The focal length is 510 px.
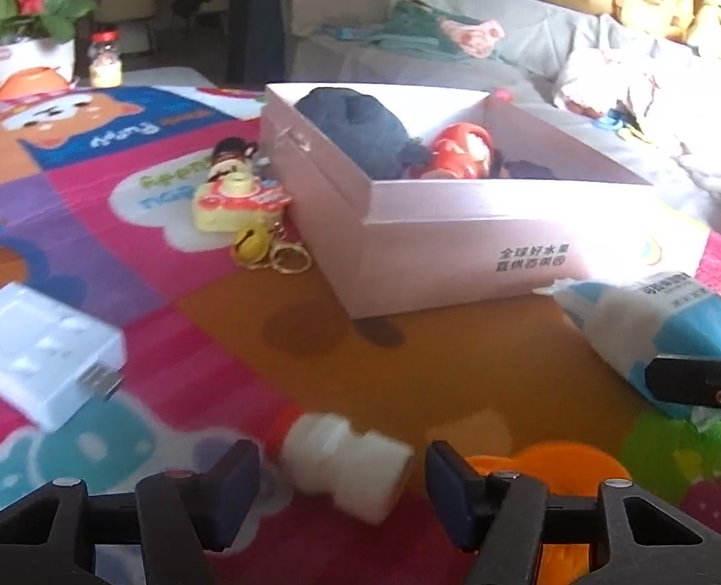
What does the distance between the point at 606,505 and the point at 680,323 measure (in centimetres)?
15.3

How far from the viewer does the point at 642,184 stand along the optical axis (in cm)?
27.9

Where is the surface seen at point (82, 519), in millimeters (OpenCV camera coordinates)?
(-49, 39, 74)

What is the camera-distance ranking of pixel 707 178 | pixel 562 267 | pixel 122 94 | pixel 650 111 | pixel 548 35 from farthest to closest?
pixel 548 35
pixel 650 111
pixel 707 178
pixel 122 94
pixel 562 267

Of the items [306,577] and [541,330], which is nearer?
[306,577]

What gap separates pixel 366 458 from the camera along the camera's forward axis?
0.147m

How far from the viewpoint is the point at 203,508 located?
0.086m

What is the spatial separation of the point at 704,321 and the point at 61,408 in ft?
0.881

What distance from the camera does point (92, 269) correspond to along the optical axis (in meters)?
0.248

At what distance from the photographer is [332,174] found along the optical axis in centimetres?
23.7

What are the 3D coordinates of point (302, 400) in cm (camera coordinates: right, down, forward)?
(-2.2, 4.2, 19.4)

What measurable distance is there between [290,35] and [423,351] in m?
1.992

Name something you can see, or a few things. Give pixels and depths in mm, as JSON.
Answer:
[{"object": "gold bell keychain", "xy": [263, 249], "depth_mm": 266}, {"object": "bright cartoon play mat", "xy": [174, 348], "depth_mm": 208}, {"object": "white power adapter", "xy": [30, 355], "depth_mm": 166}, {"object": "small white plastic bottle", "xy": [345, 471], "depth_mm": 146}, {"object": "yellow plush duck", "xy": [660, 6], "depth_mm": 1199}]

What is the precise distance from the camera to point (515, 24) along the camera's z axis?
1638 millimetres

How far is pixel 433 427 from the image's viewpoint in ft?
0.621

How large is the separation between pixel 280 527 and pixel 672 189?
0.881 m

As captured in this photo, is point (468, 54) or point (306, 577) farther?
point (468, 54)

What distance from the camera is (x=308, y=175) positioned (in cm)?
26.9
